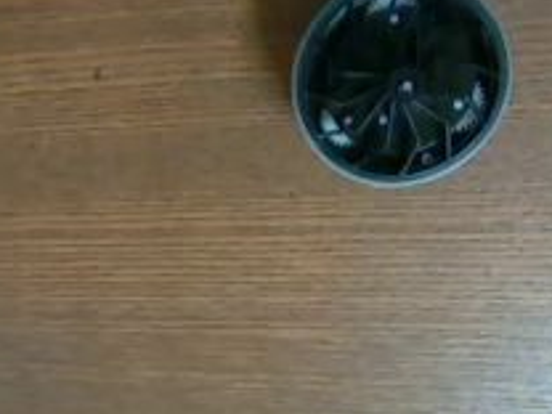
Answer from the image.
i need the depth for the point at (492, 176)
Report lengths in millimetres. roughly 258mm
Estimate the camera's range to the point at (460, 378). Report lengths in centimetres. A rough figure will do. roughly 27cm
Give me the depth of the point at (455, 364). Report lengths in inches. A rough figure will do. roughly 11in
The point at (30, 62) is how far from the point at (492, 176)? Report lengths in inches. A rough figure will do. roughly 5in
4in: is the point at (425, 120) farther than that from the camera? yes
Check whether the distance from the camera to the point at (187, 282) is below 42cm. yes
